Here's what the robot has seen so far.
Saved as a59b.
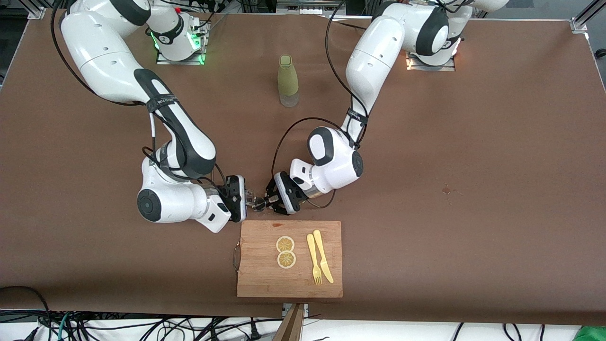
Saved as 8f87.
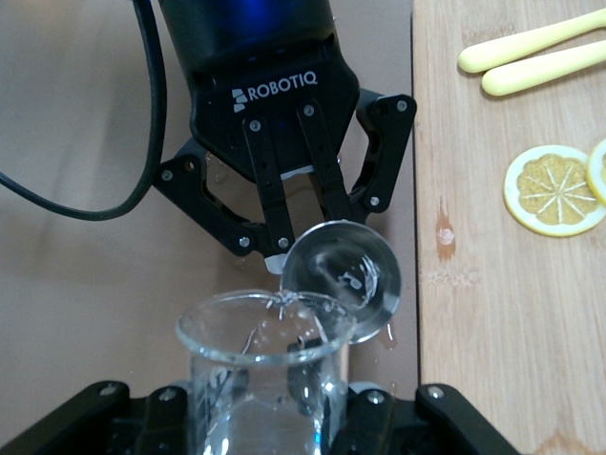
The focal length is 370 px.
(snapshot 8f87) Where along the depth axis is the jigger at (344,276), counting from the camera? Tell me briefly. Roughly 15.2 cm from the viewpoint.
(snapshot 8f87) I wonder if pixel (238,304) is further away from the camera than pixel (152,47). yes
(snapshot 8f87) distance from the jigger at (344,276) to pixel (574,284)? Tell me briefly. About 15.0 cm.
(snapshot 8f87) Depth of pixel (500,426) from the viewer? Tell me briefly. I'd say 19.6 cm.
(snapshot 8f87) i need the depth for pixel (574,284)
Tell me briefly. Its depth is about 20.8 cm.
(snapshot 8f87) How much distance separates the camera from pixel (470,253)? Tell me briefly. Estimated at 22.8 cm.
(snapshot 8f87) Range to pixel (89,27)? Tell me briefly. 43.9 cm.
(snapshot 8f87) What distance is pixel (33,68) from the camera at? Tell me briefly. Around 44.2 cm.
